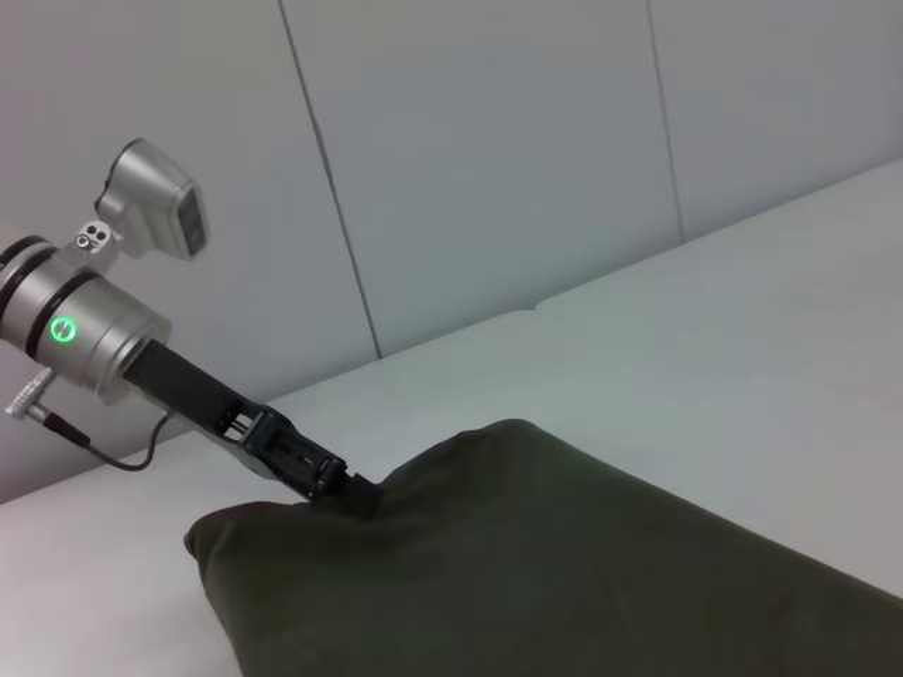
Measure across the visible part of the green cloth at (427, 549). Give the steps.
True size ≈ 32.1 cm
Edges: (189, 549), (786, 549)
Size in pixels = 786 − 189 = 597 px
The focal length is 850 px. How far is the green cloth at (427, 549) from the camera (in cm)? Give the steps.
Distance = focal length × true size / size in pixels = 850 × 32.1 / 597 = 45.7 cm
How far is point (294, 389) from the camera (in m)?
0.826
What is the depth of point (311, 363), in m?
0.830
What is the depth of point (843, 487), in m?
0.435
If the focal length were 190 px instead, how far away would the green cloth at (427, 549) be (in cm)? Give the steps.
Distance = focal length × true size / size in pixels = 190 × 32.1 / 597 = 10.2 cm
